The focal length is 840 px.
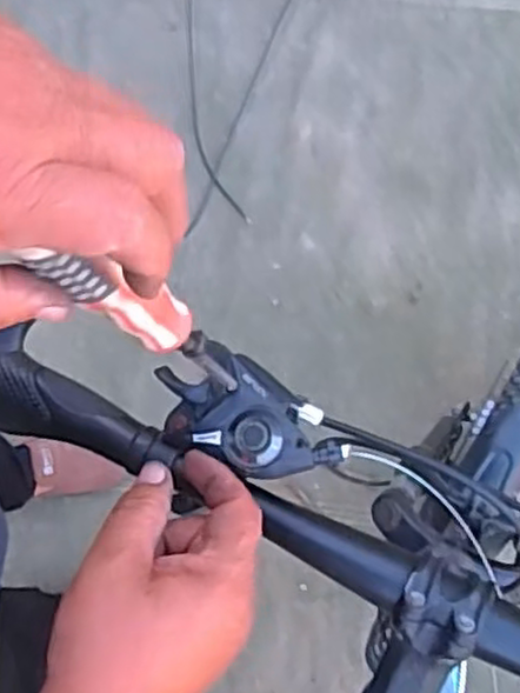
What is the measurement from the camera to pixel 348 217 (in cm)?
133.0

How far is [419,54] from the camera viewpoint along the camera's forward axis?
4.511 ft

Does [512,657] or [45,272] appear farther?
[512,657]

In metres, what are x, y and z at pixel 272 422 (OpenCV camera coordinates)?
(0.006, 0.039, 0.430)

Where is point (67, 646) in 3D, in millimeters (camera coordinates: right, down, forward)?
(-77, 120, 334)

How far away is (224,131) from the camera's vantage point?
138.0 centimetres

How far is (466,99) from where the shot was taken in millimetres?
1353

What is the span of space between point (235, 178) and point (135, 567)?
1067mm

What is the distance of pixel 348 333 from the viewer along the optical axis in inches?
51.05

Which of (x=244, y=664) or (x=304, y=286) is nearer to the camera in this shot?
(x=244, y=664)

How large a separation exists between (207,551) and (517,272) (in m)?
1.04

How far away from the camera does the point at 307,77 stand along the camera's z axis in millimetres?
1387

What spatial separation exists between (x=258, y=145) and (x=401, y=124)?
0.758 feet

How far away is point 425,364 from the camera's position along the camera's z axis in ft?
4.20

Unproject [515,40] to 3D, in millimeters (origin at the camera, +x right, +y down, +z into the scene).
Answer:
(415, -495, 1373)

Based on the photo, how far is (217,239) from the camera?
53.55 inches

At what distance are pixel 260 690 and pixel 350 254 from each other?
0.66m

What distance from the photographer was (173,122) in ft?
4.62

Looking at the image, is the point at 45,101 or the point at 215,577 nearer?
the point at 45,101

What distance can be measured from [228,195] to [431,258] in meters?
0.34

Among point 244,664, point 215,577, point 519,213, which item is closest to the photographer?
point 215,577

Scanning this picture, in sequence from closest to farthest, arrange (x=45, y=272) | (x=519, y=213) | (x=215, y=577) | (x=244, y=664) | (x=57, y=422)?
(x=45, y=272) < (x=215, y=577) < (x=57, y=422) < (x=244, y=664) < (x=519, y=213)

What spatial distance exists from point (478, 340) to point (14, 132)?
43.72 inches
